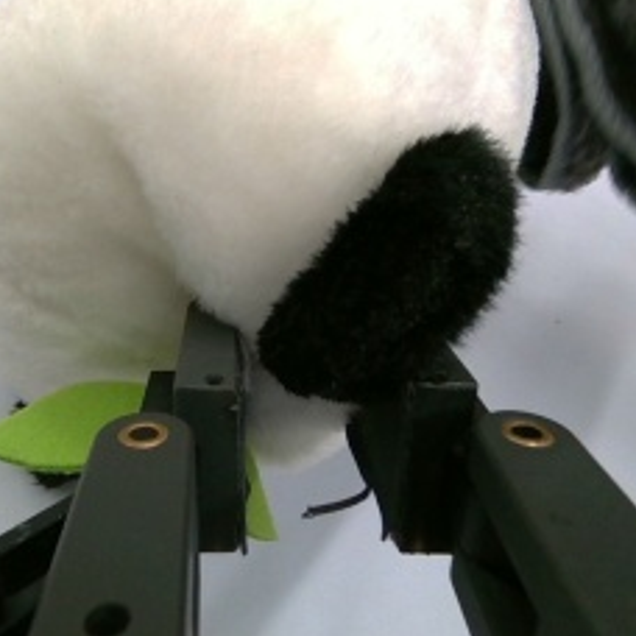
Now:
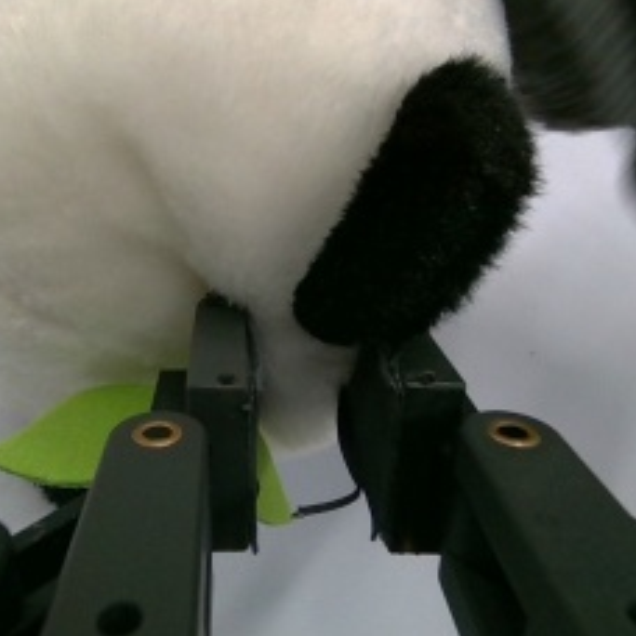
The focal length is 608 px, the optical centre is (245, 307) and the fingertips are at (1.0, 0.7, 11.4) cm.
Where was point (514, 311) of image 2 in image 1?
[539, 284]
